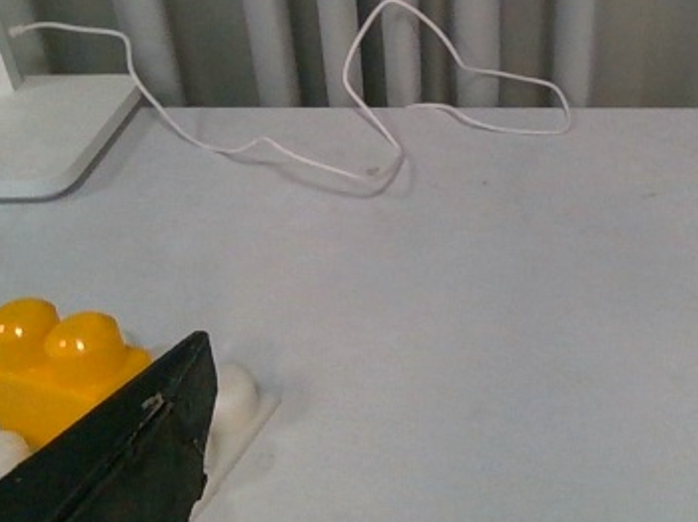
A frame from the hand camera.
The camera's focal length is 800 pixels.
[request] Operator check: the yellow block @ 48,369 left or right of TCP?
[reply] left
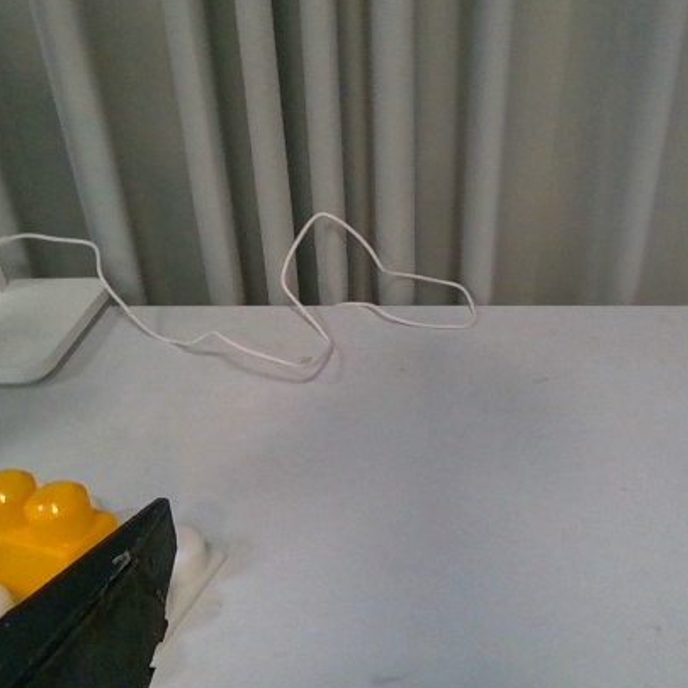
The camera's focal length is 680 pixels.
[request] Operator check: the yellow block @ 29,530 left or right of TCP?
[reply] left
